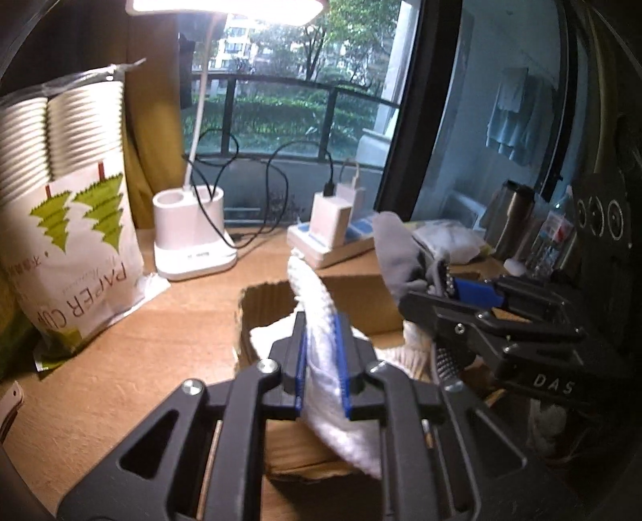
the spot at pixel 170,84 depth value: 189 mm.
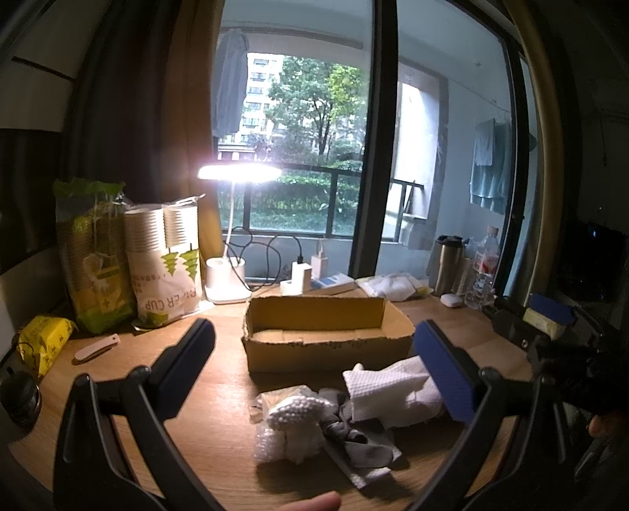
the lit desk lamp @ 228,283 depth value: 520 mm.
